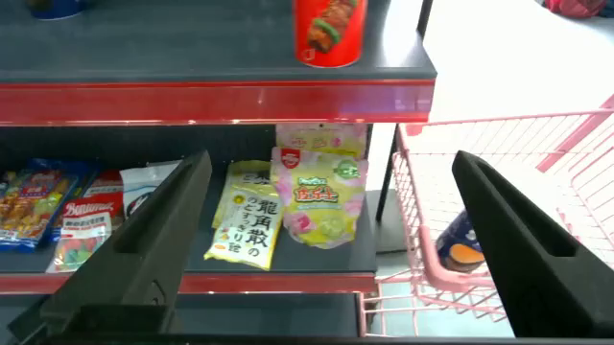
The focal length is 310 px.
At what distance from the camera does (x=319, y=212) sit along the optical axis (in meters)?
0.582

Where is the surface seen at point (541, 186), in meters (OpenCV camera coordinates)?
(0.264, 0.016, 0.348)

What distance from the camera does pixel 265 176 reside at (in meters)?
0.739

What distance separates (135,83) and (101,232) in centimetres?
47.3

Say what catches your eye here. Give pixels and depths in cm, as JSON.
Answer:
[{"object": "cart", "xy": [438, 277], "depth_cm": 37.1}]

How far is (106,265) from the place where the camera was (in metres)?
0.071

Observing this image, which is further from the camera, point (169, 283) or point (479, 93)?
point (479, 93)

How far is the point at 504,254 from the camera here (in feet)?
0.289

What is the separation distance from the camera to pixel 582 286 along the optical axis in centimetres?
6.7

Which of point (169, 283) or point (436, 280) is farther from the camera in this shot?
point (436, 280)

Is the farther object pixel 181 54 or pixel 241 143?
pixel 241 143

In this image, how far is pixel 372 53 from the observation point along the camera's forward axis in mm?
311

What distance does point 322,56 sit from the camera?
0.941 feet

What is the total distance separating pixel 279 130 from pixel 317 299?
597 mm

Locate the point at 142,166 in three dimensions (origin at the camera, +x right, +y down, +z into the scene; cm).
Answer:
(-41.1, -1.5, 80.2)

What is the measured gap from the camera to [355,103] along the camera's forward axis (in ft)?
0.970

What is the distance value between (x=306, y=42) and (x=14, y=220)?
0.753 metres

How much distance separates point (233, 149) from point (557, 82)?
2.086 m
